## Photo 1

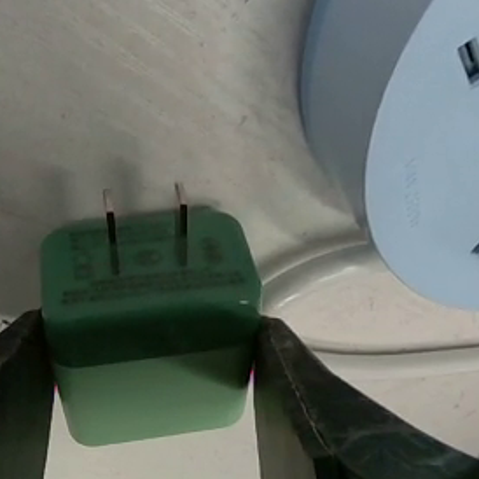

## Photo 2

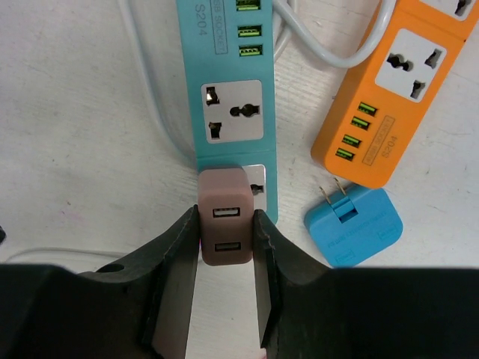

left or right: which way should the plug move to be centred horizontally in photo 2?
left

